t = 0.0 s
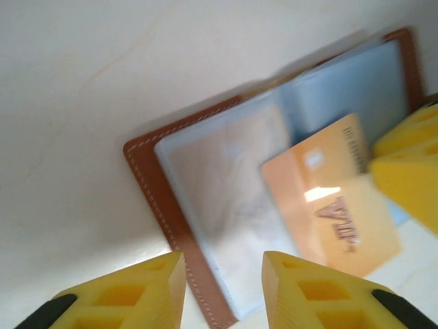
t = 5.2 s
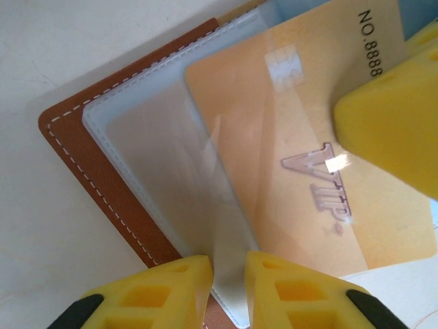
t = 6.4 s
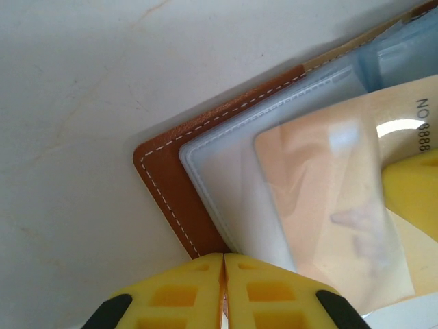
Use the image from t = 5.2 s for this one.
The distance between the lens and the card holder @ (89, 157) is 8.2 centimeters.
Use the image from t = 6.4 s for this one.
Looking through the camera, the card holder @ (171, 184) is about 8.1 centimeters away.
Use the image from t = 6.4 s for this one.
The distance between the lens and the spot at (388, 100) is 7.6 centimeters.
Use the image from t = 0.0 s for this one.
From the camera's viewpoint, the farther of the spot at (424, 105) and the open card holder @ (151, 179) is the spot at (424, 105).
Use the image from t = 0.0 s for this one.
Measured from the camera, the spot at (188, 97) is 12.2 centimeters away.
